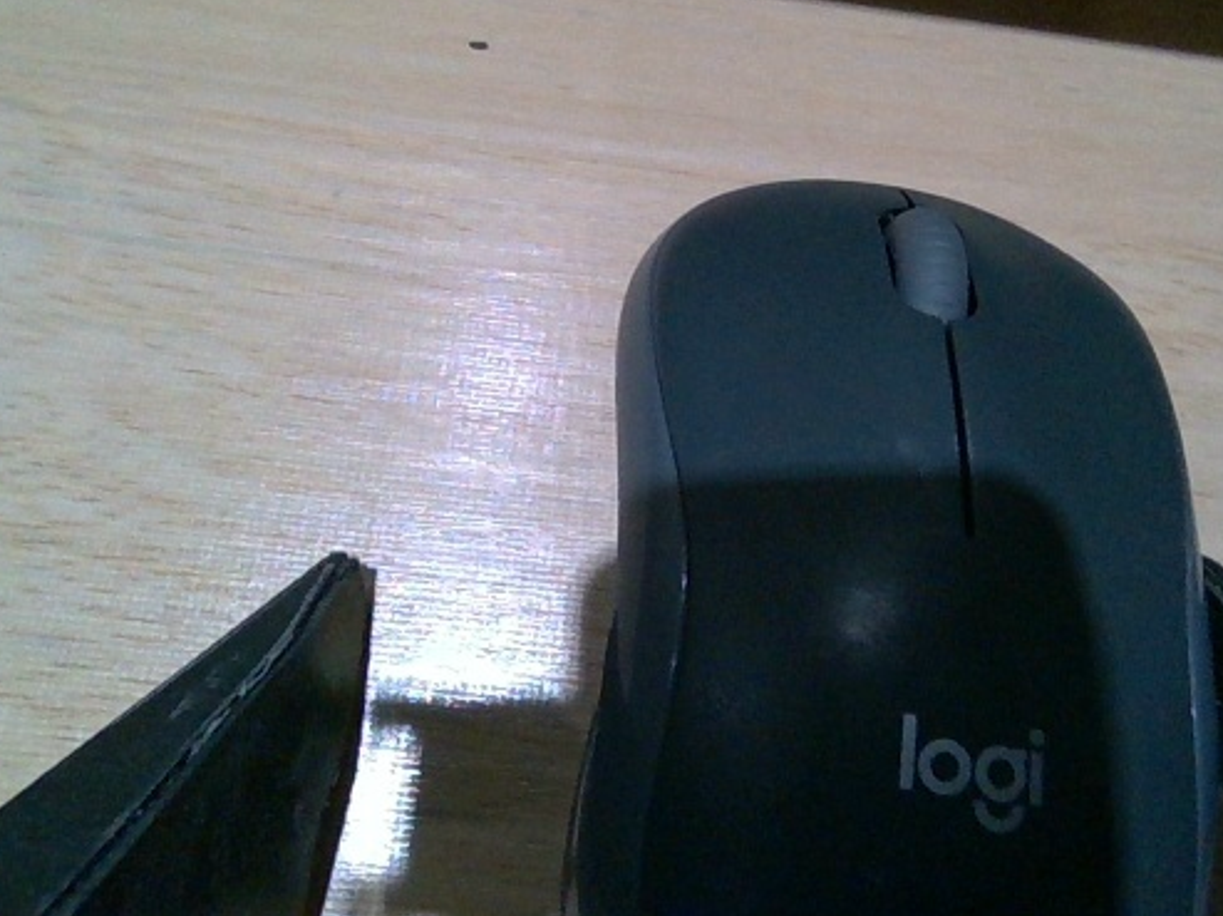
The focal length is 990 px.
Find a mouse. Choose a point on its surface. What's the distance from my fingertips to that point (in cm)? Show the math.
Where the fingertips would meet: at (755, 596), depth ~ 10.0 cm
Mouse: at (906, 711), depth ~ 7.5 cm
Forward = object depth - fingertip depth = 7.5 - 10.0 = -2.5 cm
Right of the fingertips ~ 1.0 cm
Down from the fingertips ~ 0.3 cm
Total distance = sqrt(forward**2 + right**2 + down**2) = sqrt((-2.5)**2 + 1.0**2 + 0.3**2) = 2.7 cm
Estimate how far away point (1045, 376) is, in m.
0.09
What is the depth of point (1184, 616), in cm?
8.1
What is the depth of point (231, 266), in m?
0.12
